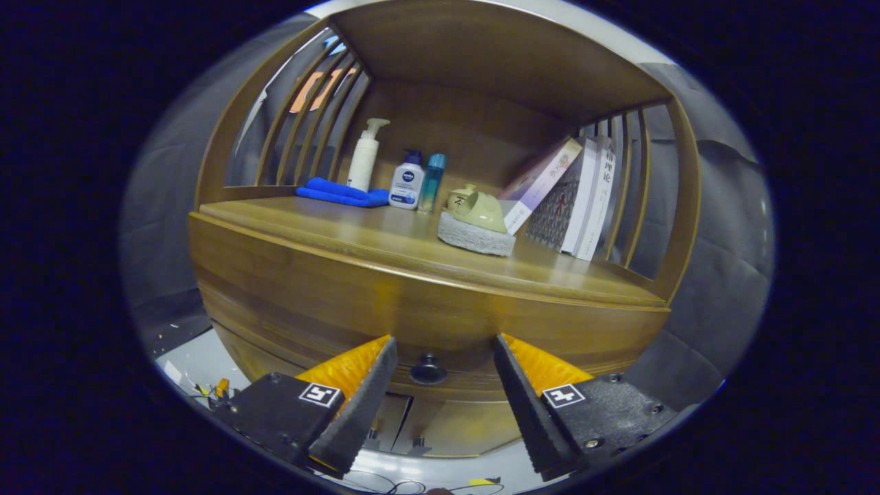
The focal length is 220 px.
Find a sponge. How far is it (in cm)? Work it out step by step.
Location: (484, 241)
Endpoints: (438, 224), (511, 250)
Apparent size = √((511 - 438)² + (250 - 224)²) = 77 px
Actual size ≈ 6.9 cm
Distance from the camera = focal length × actual size / apparent size = 220 × 6.9 / 77 = 19.7 cm
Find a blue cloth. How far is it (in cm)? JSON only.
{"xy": [322, 190], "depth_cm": 30.8}
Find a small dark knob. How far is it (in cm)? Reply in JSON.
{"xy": [426, 373], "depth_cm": 12.7}
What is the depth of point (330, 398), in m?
0.056
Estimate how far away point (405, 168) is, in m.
0.405
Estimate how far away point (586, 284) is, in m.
0.163
